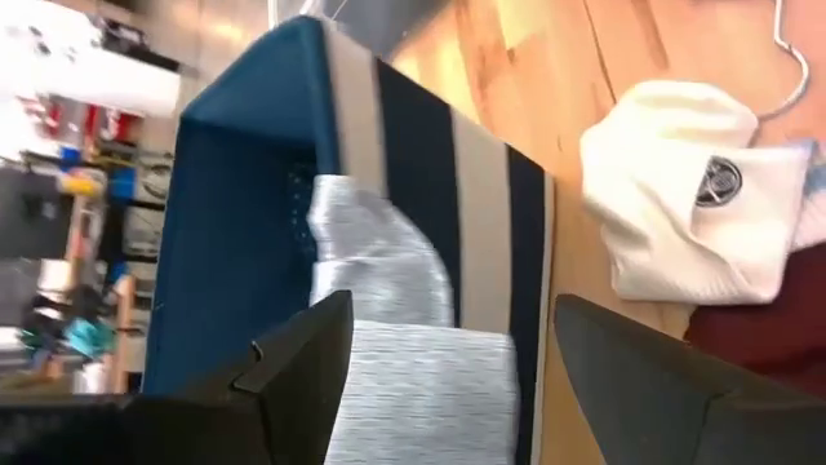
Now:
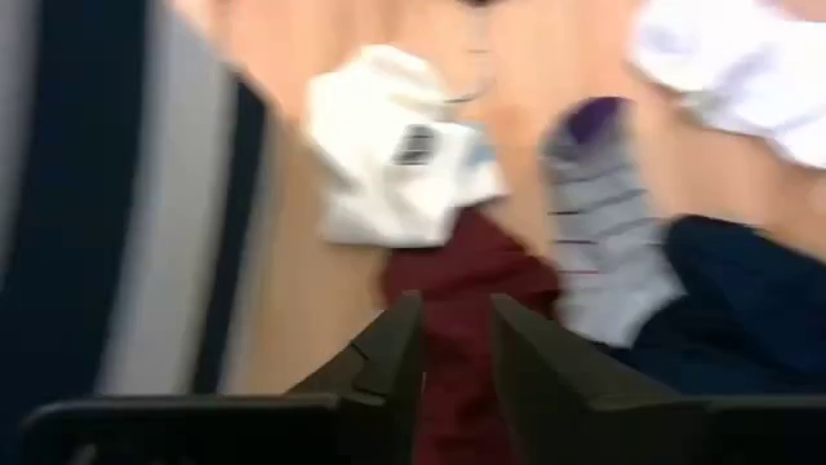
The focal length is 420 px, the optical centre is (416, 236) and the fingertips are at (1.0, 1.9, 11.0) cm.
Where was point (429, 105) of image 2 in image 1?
[724, 132]
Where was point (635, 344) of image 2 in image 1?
out of view
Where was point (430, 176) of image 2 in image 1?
[742, 216]
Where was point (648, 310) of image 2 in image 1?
out of view
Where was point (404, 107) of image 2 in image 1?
[691, 141]
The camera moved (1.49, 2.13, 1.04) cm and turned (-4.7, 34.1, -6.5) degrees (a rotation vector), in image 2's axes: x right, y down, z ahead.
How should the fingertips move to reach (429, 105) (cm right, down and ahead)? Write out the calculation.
In image 1: (724, 132)
Lens distortion: small
Without the rotation = (724, 132) rotated by (4.7, -34.1, 6.5) degrees = (444, 135)
Shift in y = 135 − 105 = 30 px
Pixels from centre = 135 − 236 = -101 px
Depth = (focal length × move down − pixels from centre × move ahead) ÷ shift = (420 × 2.13 − (-101) × 1.04) ÷ 30 = (894.6 − (-105.04)) ÷ 30 = 999.64 ÷ 30 = 33.3 cm
Right of the camera = (x − centre x) × depth ÷ focal length = (429 − 416) × 33.3 ÷ 420 = 1.0 cm
Down from the camera = (y − centre y) × depth ÷ focal length = (105 − 236) × 33.3 ÷ 420 = -10.4 cm
Offset = (right, down, depth) − fingertips = (1.0, -10.4, 33.3) − (1.0, 1.9, 11.0) = (0.0, -12.3, 22.3) cm
Between the fingers? no
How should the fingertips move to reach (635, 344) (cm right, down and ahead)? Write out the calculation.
In image 1: out of view, so can't triangulate
Depth by eye ≈ 27.2 cm
Right of the camera ≈ 14.4 cm
Down from the camera ≈ 7.0 cm
Offset = (right, down, depth) − fingertips = (14.4, 7.0, 27.2) − (1.0, 1.9, 11.0) = (13.4, 5.1, 16.2) cm
Between the fingers? no
